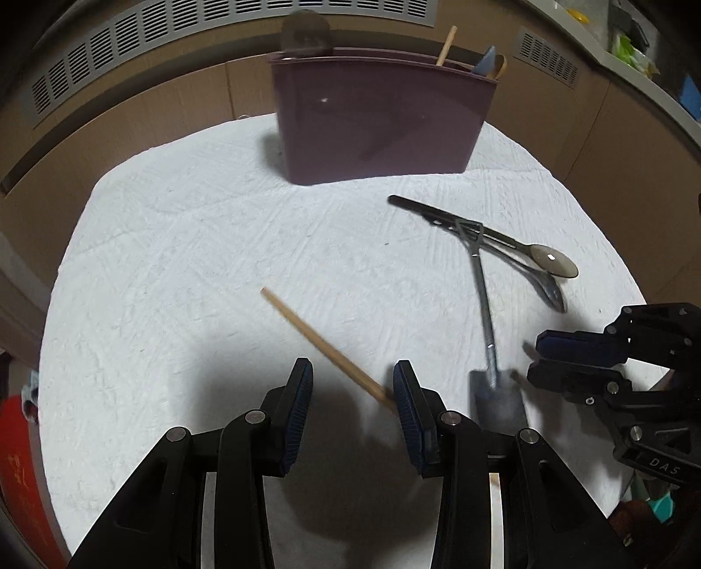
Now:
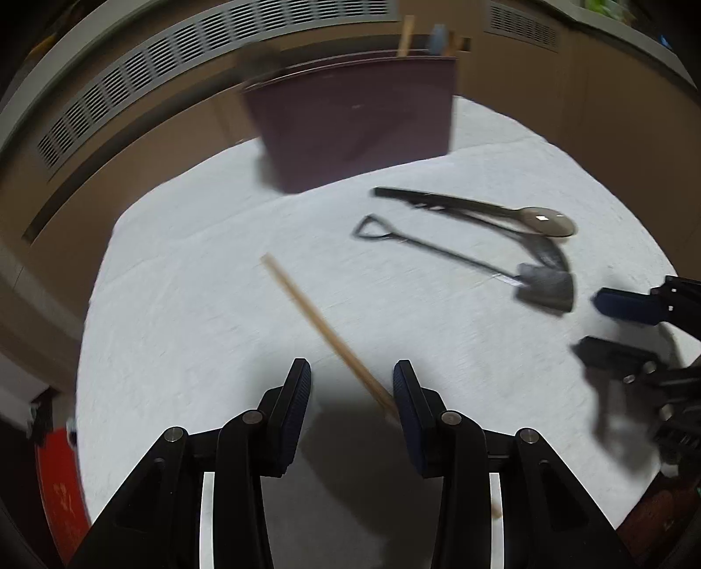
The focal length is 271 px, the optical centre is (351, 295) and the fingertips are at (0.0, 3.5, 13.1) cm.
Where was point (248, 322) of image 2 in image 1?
[247, 324]
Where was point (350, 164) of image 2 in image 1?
[365, 164]
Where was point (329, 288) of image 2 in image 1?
[346, 299]
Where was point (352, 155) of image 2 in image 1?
[369, 155]
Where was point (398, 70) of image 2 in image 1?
[435, 79]
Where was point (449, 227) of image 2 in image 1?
[464, 251]
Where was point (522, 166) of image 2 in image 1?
[531, 199]
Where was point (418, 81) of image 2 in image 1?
[456, 96]
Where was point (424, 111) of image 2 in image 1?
[453, 127]
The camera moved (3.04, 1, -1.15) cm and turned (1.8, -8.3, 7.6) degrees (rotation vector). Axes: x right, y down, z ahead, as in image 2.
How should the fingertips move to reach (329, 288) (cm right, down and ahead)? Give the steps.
In image 1: (346, 299)
Lens distortion: small
With the camera's turn undone = (346, 299) rotated by (-1.8, 8.3, -7.6) degrees = (386, 306)
Parallax in x = 386 - 329 = 57 px
Pixels from centre = 386 - 351 = 35 px
Depth = (focal length * move right - pixels from centre * move ahead) / parallax = (271 * 3.04 - 35 * (-1.15)) / 57 = (823.84 - (-40.25)) / 57 = 864.09 / 57 = 15.2 cm
Right of the camera = (x - centre x) * depth / focal length = (329 - 351) * 15.2 / 271 = -1.2 cm
Down from the camera = (y - centre y) * depth / focal length = (288 - 295) * 15.2 / 271 = -0.4 cm
Offset = (right, down, depth) - fingertips = (-1.2, -0.4, 15.2) - (0.0, 3.5, 13.1) = (-1.2, -3.9, 2.1) cm
Between the fingers? no
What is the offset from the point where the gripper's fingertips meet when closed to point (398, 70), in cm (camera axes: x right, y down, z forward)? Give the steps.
In image 1: (435, 79)
Lens distortion: too large to triangulate
Depth ~ 15.0 cm
Right of the camera ~ 3.5 cm
Down from the camera ~ -17.1 cm
Offset = (right, down, depth) - fingertips = (3.5, -17.1, 15.0) - (0.0, 3.5, 13.1) = (3.5, -20.6, 1.9) cm
Between the fingers? no
